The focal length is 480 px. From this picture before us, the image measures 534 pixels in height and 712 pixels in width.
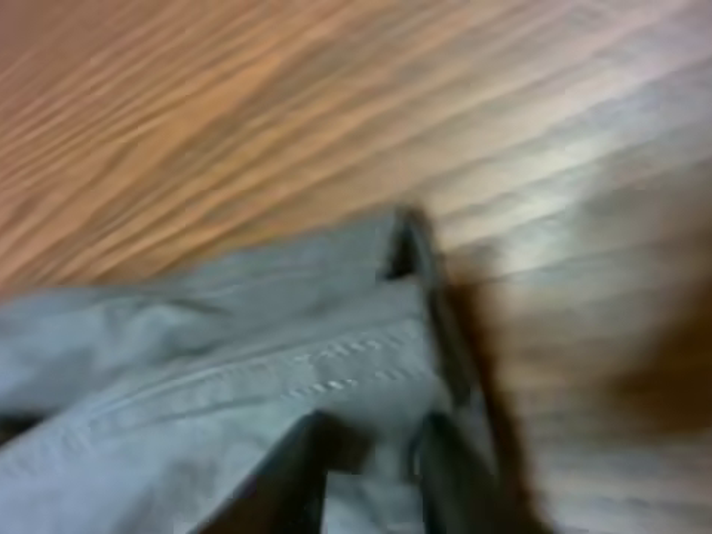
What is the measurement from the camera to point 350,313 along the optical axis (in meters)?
0.12

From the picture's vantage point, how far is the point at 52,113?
198 mm

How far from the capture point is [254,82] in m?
0.14

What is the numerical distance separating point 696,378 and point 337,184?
3.76 inches

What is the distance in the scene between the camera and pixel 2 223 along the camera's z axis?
0.23 meters

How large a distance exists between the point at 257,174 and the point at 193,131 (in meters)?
0.03

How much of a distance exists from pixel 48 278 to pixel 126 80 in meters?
0.10

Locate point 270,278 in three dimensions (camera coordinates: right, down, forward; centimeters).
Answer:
(-2.5, 0.3, 14.1)

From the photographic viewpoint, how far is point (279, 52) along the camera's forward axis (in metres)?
0.14

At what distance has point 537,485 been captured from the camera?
0.374 ft

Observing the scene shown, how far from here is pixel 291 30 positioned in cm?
13.6

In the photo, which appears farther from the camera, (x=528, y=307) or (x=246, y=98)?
(x=246, y=98)

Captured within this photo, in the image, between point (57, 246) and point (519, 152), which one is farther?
point (57, 246)

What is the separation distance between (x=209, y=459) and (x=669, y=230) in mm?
141

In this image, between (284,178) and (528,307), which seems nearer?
(528,307)

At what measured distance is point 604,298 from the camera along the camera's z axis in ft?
0.34

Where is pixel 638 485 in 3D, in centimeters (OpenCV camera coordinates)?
(6.2, 4.8, 10.3)
